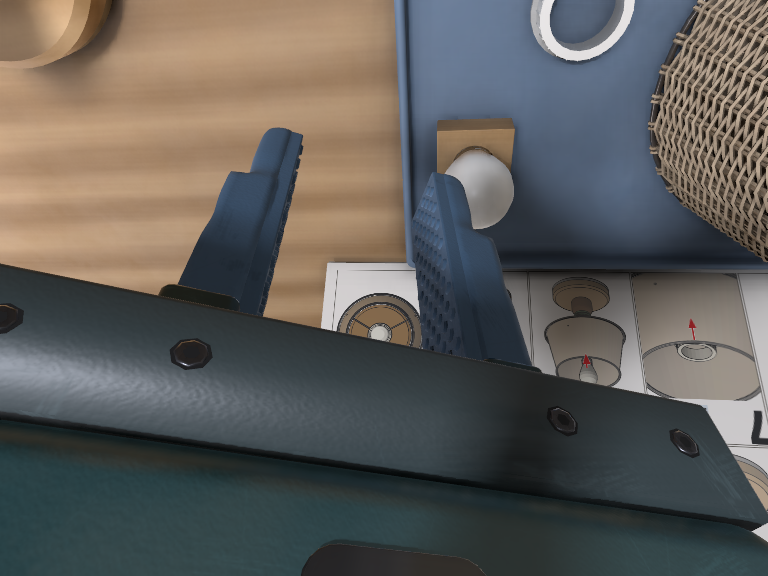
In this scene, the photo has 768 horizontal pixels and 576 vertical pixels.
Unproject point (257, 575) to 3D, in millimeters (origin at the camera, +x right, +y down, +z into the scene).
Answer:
(-11, 25, 43)

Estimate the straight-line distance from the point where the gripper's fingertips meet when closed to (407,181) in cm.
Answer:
21.1

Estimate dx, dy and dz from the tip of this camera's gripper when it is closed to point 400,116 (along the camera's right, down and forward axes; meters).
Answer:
(0.018, -0.082, 0.176)

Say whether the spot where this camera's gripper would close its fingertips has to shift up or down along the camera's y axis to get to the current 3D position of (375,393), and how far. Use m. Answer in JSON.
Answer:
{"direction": "down", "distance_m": 0.046}

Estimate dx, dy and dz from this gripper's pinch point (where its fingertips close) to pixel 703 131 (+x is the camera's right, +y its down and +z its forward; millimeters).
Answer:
(184, -54, 122)

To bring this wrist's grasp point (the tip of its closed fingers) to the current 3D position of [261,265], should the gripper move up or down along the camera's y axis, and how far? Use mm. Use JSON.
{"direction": "down", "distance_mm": 28}

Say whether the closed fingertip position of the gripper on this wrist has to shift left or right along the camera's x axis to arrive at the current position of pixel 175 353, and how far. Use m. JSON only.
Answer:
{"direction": "left", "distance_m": 0.018}

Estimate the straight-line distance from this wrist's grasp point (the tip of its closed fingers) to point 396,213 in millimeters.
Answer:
248

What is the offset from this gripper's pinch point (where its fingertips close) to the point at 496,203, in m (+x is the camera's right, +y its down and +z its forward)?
(0.073, -0.017, 0.137)

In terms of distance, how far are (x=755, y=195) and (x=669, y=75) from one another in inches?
3.90

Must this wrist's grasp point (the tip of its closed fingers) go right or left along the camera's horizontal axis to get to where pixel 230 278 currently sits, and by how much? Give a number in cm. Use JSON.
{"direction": "left", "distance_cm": 2.0}

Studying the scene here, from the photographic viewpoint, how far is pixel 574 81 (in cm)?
31.1

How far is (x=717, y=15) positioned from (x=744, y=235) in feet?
0.392

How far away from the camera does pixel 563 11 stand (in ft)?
0.944

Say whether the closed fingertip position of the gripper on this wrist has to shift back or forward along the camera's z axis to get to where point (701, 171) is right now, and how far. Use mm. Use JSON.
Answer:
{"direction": "forward", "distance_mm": 140}

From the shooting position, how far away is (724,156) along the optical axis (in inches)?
10.21

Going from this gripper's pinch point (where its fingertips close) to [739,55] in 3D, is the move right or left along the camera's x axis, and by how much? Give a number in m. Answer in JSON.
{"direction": "right", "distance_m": 0.186}

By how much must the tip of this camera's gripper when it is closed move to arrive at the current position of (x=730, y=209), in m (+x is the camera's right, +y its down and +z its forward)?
(0.200, -0.011, 0.122)

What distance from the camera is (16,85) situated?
1.171 ft

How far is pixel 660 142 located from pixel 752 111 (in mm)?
83
